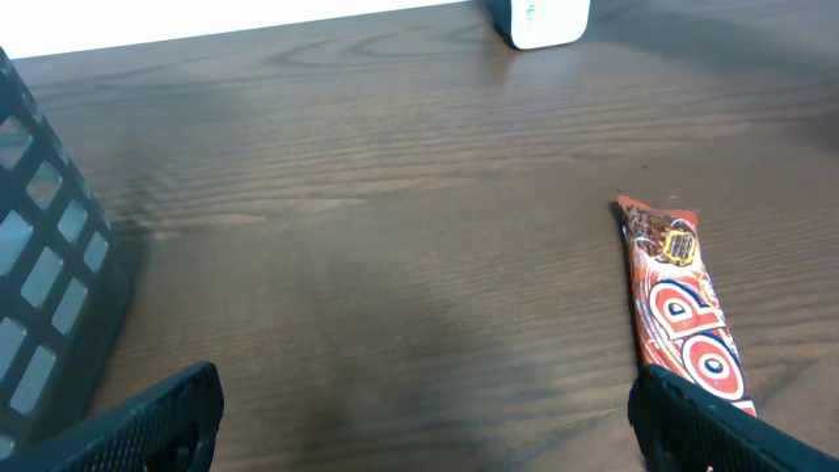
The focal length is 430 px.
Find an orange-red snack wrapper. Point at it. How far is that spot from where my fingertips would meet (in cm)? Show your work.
Where the fingertips would meet: pixel (417, 387), depth ≈ 9.5 cm
Orange-red snack wrapper: pixel (686, 338), depth ≈ 21.6 cm
Ahead = object depth - fingertip depth = 21.6 - 9.5 = 12.1 cm
Right of the fingertips ≈ 13.6 cm
Down from the fingertips ≈ 1.8 cm
Distance = sqrt(ahead^2 + right^2 + down^2) = sqrt(12.1^2 + 13.6^2 + 1.8^2) = 18.3 cm
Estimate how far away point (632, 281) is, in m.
0.252
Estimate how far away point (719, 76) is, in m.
0.424
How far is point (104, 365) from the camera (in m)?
0.226
